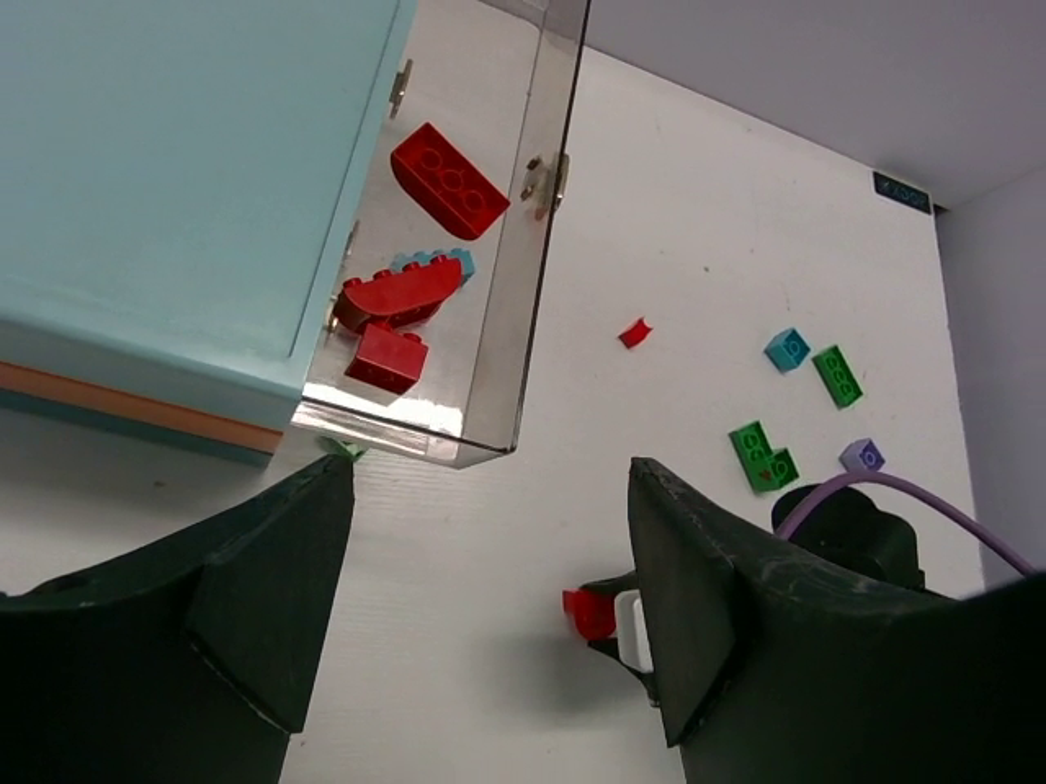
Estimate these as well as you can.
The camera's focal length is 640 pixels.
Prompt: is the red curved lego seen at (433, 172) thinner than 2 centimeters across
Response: No.

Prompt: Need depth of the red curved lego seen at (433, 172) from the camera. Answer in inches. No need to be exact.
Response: ~14 inches.

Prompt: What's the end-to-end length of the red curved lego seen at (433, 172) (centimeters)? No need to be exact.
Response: ~6 centimeters.

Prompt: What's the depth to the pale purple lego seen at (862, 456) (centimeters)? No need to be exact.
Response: ~66 centimeters.

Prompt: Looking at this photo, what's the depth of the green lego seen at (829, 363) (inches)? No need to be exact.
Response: ~27 inches.

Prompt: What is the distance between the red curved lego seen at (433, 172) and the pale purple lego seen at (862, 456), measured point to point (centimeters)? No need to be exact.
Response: ~55 centimeters.

